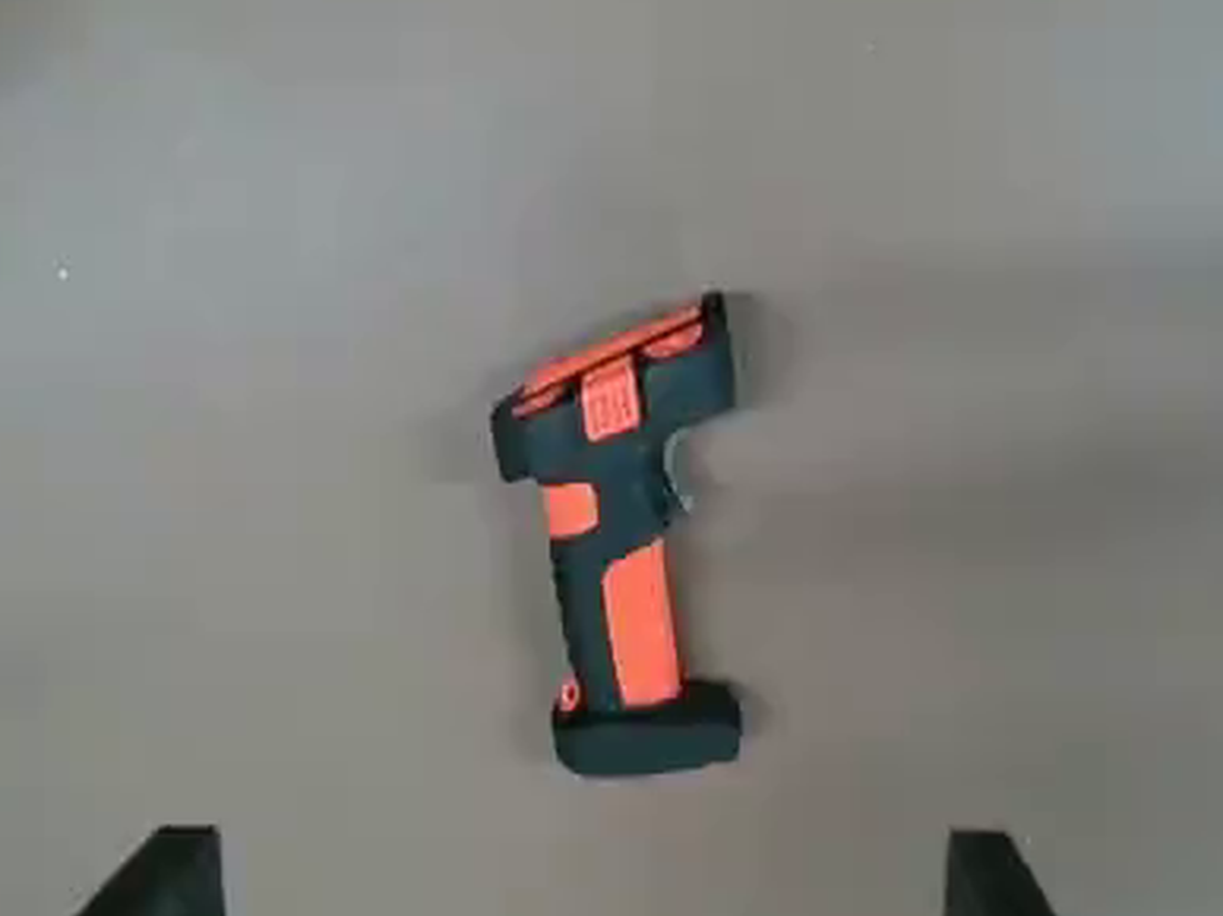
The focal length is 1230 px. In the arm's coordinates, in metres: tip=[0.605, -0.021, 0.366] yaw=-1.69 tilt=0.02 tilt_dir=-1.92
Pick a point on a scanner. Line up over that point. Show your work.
Scanner: pixel (617, 535)
Where the gripper would land: (634, 467)
Error right in the picture ≈ -0.007 m
Error up in the picture ≈ -0.028 m
Picture right, in the arm's axes = (cos(yaw), sin(yaw)) = (cos(-1.69), sin(-1.69)) = (-0.119, -0.993)
Picture up, in the arm's axes = (-sin(yaw), cos(yaw)) = (0.993, -0.119)
Move = error right × picture right + error up × picture up = -0.007 × (-0.119, -0.993) + (-0.028) × (0.993, -0.119) = (-0.027, 0.010) m
Target = tip + move = (0.605, -0.021) + (-0.027, 0.010) = (0.578, -0.011) m
Length of the move = √((-0.027)² + 0.010²) = 0.029 m
Lined up to begin with (within 0.02 m)? 0.029 ≥ 0.02, so no
